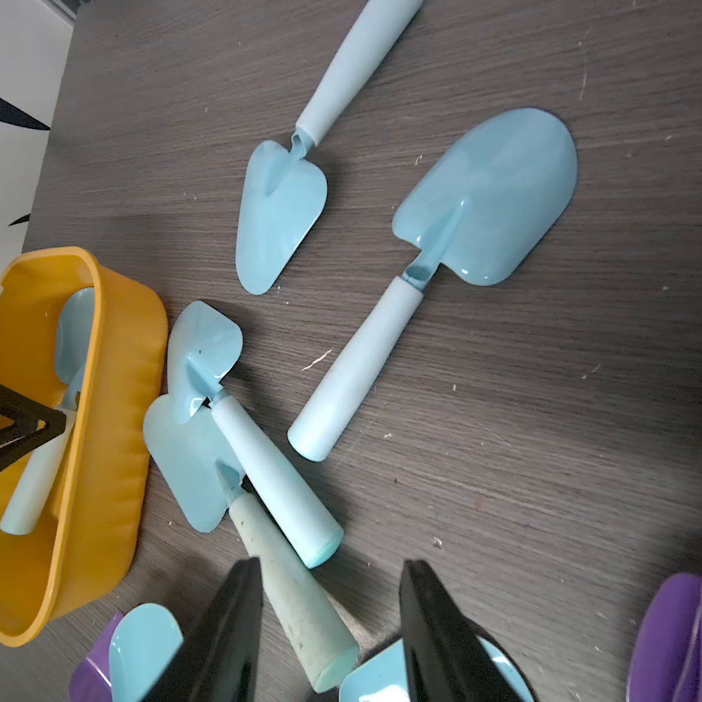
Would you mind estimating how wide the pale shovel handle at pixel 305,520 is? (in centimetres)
Looks like 2.4 centimeters.
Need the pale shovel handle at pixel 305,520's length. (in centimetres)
10.3 centimeters or so.
